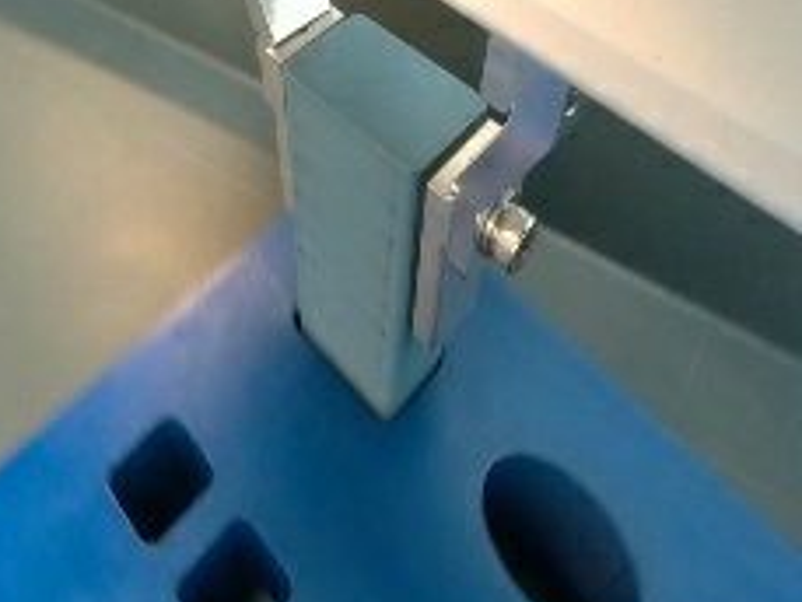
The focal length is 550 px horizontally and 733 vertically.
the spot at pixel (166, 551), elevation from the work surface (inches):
1.9
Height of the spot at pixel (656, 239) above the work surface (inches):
0.7
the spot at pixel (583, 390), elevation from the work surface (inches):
2.0
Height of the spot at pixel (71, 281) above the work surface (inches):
0.0
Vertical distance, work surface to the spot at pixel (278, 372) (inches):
1.9
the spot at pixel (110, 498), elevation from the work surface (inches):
1.9
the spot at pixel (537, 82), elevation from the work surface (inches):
5.1
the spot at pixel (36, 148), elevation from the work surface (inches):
0.0
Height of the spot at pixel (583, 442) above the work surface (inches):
2.0
